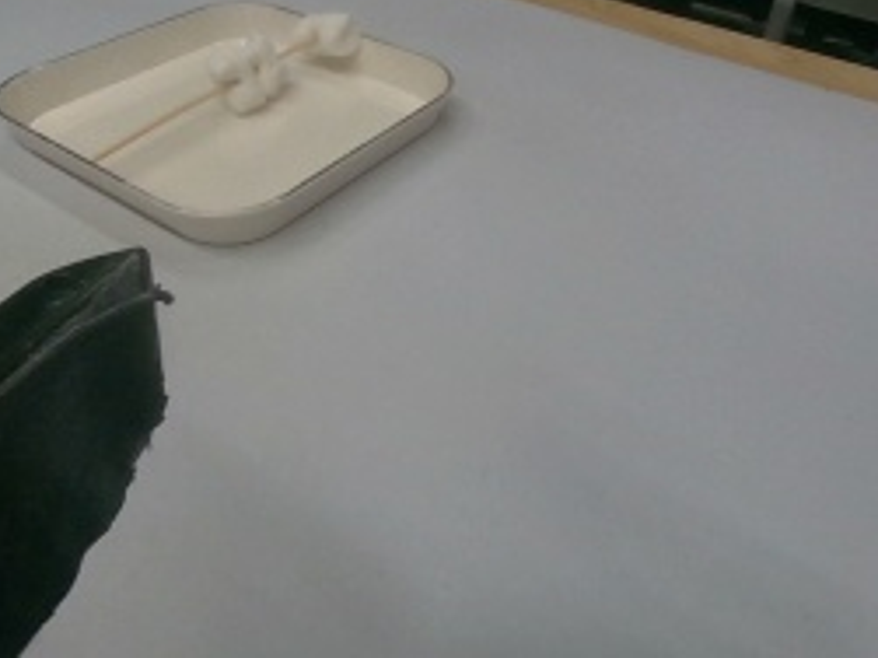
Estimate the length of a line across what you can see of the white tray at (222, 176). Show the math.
Physical size ≈ 15.7 cm
Opposite edges: (77, 176), (420, 56)
Size in the image = √((420 − 77)² + (176 − 56)²) = 363 px
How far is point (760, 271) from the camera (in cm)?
26.9
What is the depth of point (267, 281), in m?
0.252
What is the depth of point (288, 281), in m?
0.252
